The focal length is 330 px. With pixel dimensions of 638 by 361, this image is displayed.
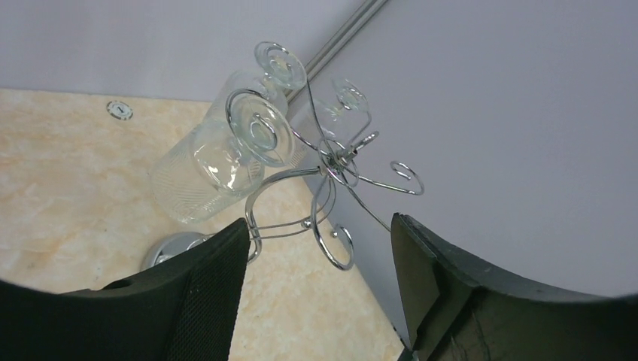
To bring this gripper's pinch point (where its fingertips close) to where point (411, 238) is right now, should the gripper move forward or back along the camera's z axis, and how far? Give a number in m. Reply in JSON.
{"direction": "back", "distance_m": 0.034}

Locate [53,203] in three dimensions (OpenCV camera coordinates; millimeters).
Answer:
(-350, 30, 416)

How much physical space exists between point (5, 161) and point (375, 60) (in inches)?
26.66

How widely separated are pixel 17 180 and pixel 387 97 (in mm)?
665

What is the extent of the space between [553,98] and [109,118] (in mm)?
777

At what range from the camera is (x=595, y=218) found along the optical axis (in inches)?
22.66

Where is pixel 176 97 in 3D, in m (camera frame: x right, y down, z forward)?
(-0.305, -0.172, 0.667)

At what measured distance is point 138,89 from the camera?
0.592 metres

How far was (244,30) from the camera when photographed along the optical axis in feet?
2.008

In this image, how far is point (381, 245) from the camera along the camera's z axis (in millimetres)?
810

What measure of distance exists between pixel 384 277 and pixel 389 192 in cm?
21.3

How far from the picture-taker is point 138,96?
608 mm

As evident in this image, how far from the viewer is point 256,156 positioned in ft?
0.761

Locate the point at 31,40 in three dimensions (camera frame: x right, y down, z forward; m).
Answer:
(-0.382, -0.183, 0.420)

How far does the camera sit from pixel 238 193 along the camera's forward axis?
0.834ft

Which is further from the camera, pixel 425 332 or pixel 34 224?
pixel 34 224

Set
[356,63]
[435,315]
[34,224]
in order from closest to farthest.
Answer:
[435,315], [34,224], [356,63]

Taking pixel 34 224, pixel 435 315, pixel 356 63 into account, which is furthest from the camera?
pixel 356 63

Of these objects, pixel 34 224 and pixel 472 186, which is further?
pixel 472 186

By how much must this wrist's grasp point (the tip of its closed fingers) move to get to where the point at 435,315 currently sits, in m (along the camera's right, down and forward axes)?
(0.032, 0.019, -0.057)

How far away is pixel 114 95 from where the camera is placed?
57.2 centimetres

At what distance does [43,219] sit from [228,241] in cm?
42.6

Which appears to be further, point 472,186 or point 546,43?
point 472,186

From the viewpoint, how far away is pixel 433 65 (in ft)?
2.258

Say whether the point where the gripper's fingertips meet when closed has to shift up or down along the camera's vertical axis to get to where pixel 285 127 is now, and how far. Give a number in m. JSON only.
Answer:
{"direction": "up", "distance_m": 0.061}

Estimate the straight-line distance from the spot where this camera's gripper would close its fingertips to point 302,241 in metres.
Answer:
0.567

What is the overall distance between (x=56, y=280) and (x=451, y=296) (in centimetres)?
46.2
